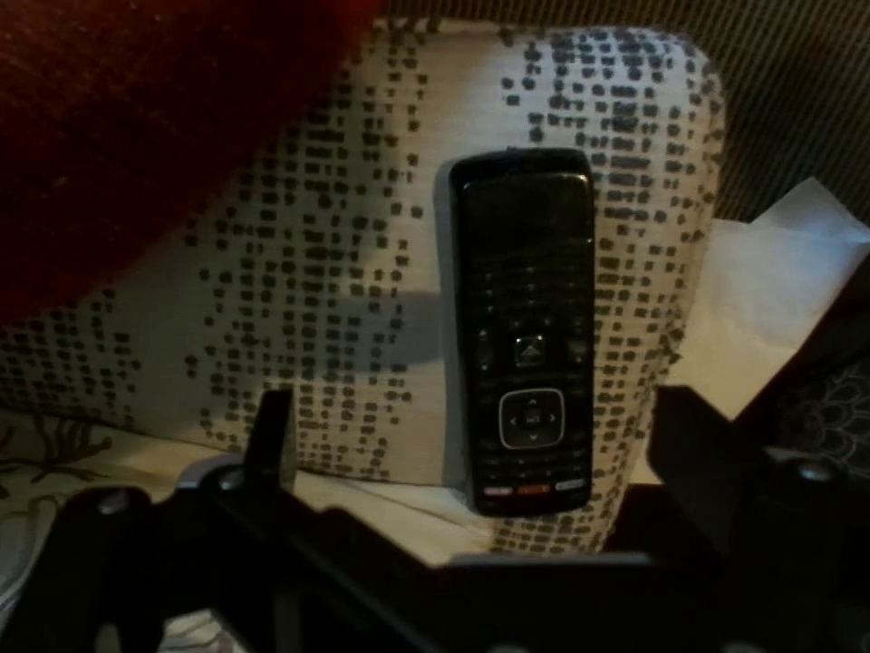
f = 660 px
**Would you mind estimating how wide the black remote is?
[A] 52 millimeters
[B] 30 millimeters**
A

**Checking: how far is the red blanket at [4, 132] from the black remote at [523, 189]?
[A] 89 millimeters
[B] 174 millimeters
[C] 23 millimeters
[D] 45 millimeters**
B

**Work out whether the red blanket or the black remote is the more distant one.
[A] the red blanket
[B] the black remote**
B

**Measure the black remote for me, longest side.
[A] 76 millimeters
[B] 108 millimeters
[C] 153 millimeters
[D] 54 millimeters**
C

